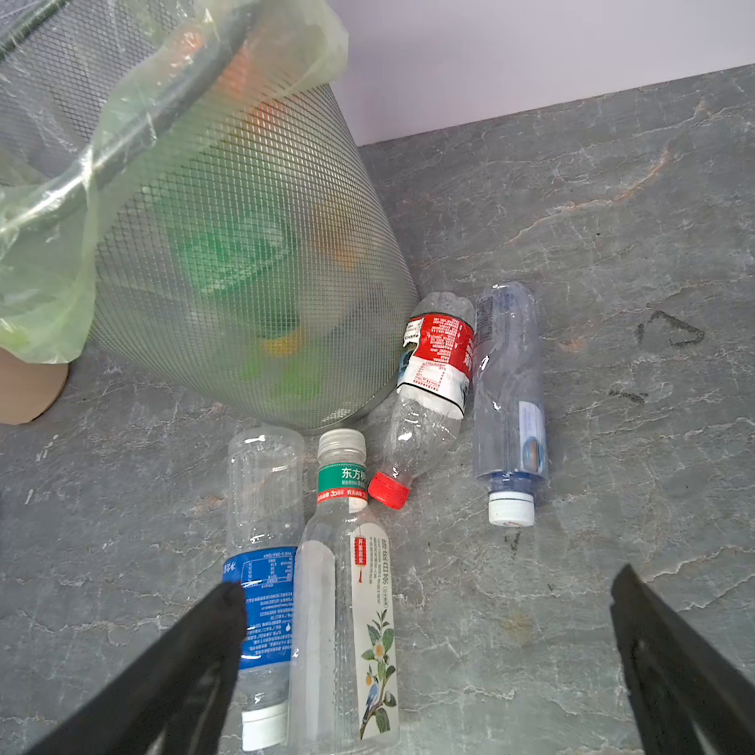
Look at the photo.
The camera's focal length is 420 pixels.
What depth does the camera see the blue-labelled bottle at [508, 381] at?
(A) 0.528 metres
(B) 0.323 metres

B

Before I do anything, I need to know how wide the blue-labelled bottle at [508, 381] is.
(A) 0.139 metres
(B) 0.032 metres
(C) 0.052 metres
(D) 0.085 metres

C

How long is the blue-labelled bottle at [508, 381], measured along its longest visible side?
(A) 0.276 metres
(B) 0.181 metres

B

